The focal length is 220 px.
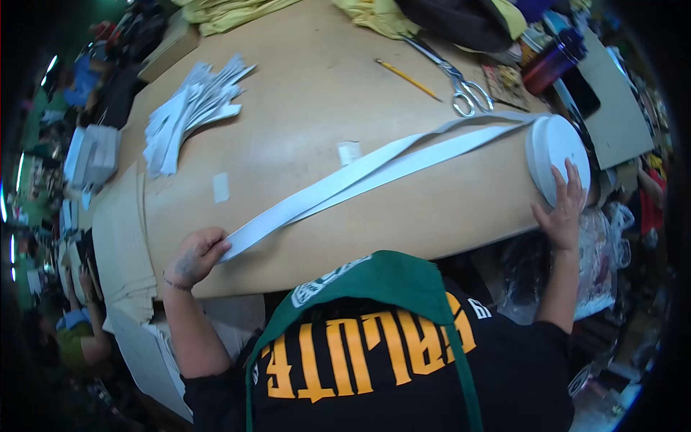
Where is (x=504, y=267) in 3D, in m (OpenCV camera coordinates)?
(0.455, 0.132, 0.497)

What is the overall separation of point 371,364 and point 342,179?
0.842 ft

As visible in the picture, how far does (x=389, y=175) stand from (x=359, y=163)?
50 mm

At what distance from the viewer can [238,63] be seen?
1.117 ft

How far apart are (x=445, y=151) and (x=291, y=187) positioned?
26.4 centimetres

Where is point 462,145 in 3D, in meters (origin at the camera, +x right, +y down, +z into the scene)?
(0.203, -0.127, 0.322)

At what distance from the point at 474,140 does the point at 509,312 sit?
0.49m

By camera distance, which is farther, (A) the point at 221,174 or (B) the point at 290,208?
(A) the point at 221,174

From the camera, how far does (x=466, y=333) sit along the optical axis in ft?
0.51

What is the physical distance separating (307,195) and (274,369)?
245 millimetres

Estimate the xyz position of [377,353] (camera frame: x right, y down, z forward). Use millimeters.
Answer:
(29, 114, 165)

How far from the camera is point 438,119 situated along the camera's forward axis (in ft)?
1.09

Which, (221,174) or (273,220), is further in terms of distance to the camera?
(221,174)

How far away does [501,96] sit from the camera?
0.32m

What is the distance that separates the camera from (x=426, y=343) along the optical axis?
0.16 meters

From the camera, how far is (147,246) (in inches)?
14.69

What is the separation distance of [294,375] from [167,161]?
0.47m

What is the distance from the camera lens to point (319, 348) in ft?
0.56

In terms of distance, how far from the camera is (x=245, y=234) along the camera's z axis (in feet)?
1.01

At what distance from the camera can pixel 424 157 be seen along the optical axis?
332mm
